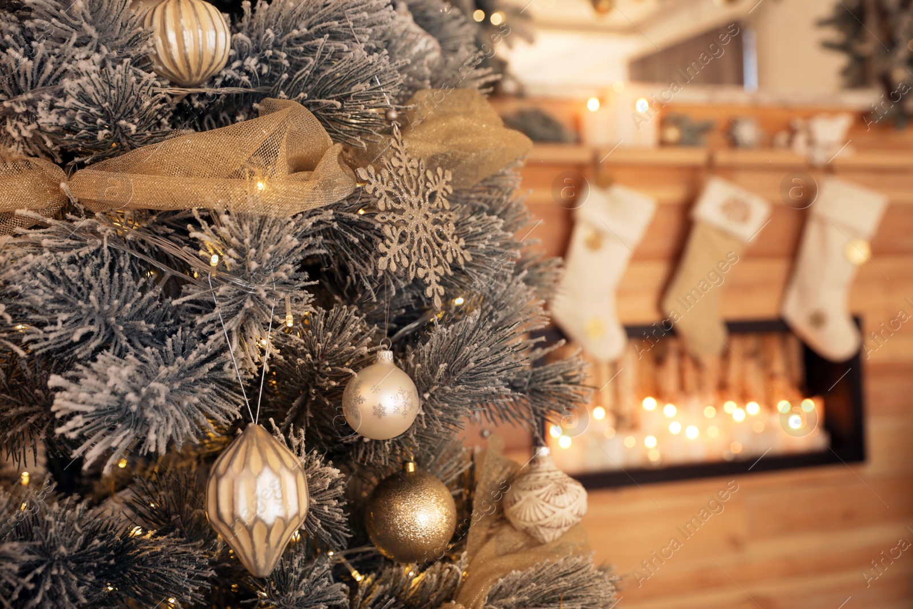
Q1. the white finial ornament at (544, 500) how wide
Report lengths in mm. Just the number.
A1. 74

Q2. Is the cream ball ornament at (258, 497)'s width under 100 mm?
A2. yes

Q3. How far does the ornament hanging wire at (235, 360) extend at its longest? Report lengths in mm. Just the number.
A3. 110

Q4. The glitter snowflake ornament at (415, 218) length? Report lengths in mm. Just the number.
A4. 147

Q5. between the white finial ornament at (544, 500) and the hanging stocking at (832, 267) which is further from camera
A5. hanging stocking

